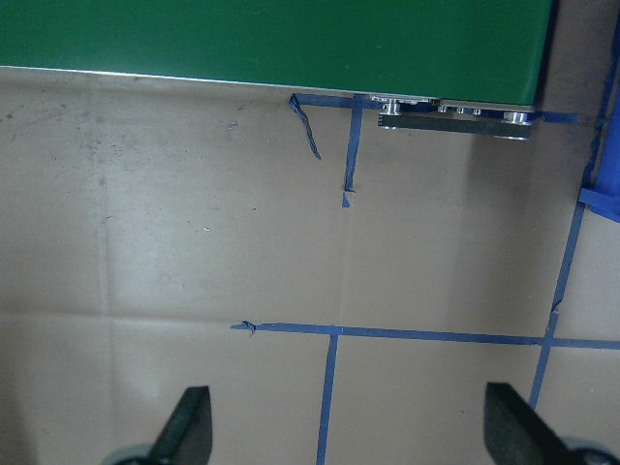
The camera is 44.5 centimetres above the tabletop.
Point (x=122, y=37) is 7.2 centimetres above the tabletop.
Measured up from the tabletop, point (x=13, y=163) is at 0.0 centimetres.
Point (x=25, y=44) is 7.1 centimetres above the tabletop.
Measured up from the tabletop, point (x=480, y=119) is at 5.9 centimetres.
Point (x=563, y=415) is 0.0 centimetres above the tabletop.
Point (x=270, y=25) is 7.1 centimetres above the tabletop.
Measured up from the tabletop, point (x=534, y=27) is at 6.8 centimetres.
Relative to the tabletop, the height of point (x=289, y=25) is 7.1 centimetres.
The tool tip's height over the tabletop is 30.6 centimetres.
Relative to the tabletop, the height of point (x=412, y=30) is 7.0 centimetres.
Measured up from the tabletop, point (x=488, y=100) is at 7.2 centimetres.
